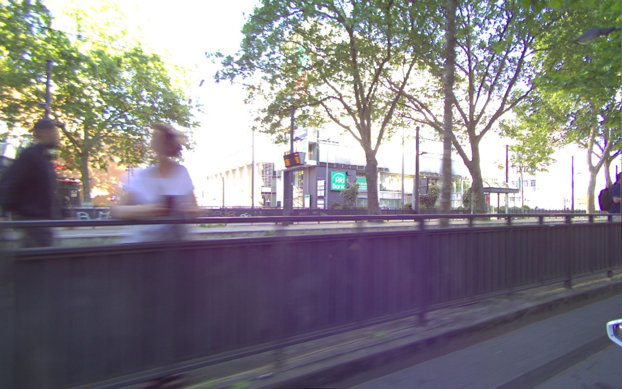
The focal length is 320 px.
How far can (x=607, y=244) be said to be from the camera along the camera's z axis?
5.14m

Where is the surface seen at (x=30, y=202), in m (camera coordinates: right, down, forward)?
(-2.53, 0.05, 2.85)

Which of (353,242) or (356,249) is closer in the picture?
(356,249)

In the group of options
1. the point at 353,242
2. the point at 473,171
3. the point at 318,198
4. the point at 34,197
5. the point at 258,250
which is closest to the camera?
the point at 34,197

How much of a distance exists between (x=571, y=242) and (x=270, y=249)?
21.4 ft

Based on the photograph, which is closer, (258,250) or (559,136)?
(258,250)

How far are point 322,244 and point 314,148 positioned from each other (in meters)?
37.4

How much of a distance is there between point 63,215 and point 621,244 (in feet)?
26.2

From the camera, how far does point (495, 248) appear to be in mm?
3519

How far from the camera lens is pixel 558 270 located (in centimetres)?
422

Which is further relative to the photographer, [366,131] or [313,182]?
[313,182]

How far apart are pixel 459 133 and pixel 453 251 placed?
2879 cm

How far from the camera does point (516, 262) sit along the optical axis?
3730mm

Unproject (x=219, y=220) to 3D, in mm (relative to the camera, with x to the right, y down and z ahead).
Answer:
(-568, 138, 1932)

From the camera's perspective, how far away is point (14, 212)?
274 cm

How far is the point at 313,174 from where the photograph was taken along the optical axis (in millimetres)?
45286

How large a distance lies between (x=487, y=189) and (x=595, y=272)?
74.7ft

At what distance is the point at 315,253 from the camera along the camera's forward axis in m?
8.33

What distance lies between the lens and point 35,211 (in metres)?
2.95

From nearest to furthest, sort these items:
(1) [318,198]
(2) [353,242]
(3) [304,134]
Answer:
(2) [353,242] → (1) [318,198] → (3) [304,134]

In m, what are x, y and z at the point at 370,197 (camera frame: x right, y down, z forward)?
(3.39, 0.04, 19.08)

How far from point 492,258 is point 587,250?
2.36 meters

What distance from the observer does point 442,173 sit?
3866mm
